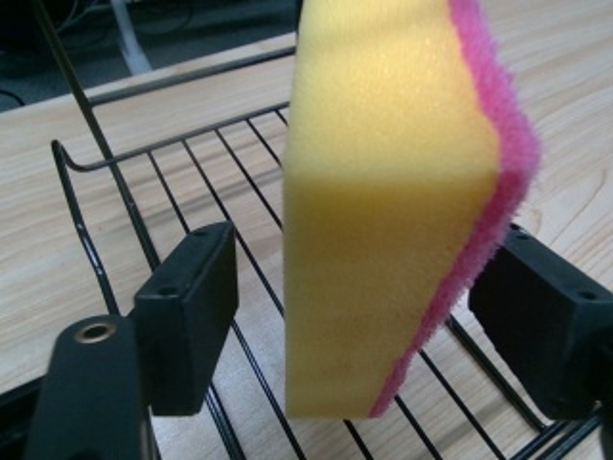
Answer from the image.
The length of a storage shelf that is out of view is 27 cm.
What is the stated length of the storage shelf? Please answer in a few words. 27 cm
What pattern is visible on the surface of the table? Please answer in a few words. Light wood grain
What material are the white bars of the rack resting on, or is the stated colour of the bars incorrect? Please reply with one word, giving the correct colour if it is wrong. Black
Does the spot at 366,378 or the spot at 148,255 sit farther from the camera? The spot at 148,255
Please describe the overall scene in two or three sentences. A yellow sponge with a pink layer along one side appears between two black gripper fingers. Beneath it is a black wire rack resting on a light wooden surface. A dark area with a pale cable or leg is visible in the upper left background.
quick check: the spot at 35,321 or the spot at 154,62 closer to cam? The spot at 35,321
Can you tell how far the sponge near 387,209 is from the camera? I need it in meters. 0.050 m
